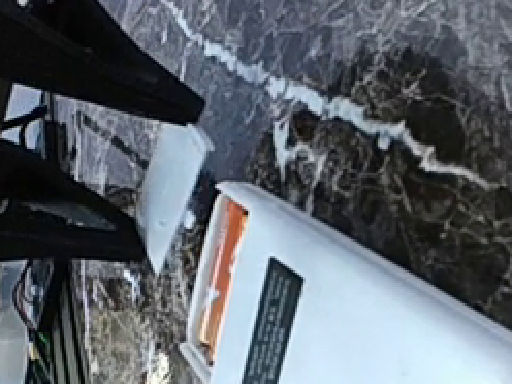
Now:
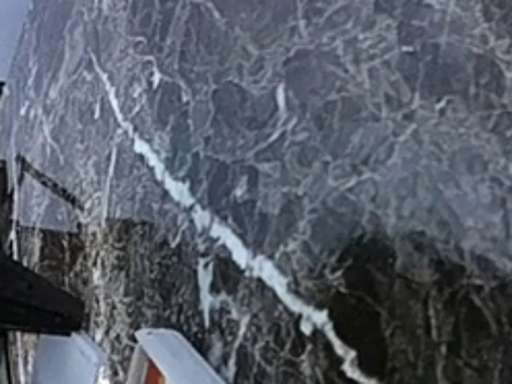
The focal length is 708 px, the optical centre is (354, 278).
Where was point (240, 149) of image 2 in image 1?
[313, 16]
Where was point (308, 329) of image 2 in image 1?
[386, 143]
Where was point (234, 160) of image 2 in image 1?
[307, 27]
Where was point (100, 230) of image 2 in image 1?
hidden
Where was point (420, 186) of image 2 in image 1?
out of view
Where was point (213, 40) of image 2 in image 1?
out of view
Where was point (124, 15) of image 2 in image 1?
out of view
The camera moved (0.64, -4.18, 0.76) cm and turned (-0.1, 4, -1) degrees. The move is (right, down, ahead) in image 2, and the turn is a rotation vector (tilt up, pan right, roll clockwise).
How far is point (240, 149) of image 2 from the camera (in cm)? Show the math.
In image 1: (313, 16)
Lens distortion: too large to triangulate
Depth ≈ 18.5 cm
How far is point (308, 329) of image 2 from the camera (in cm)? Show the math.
In image 1: (386, 143)
Lens distortion: small
With the camera's turn undone = (386, 143) rotated by (0.1, -4, 1) degrees = (339, 142)
Shift in y = 142 - 329 = -187 px
Pixels from centre = 142 - 278 = -136 px
Depth = (focal length · move down - pixels from centre · move ahead) / shift = (708 · (-4.18) - (-136) · 0.76) / (-187) = (-2959.44 - (-103.36)) / (-187) = -2856.08 / (-187) = 15.3 cm
